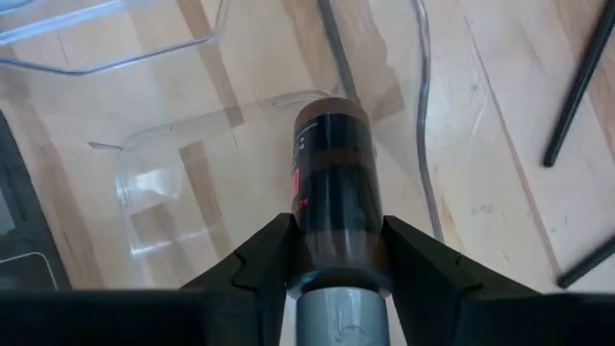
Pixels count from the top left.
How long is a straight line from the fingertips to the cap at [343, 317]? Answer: 3.8 centimeters
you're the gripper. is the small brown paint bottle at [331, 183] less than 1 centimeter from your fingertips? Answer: No
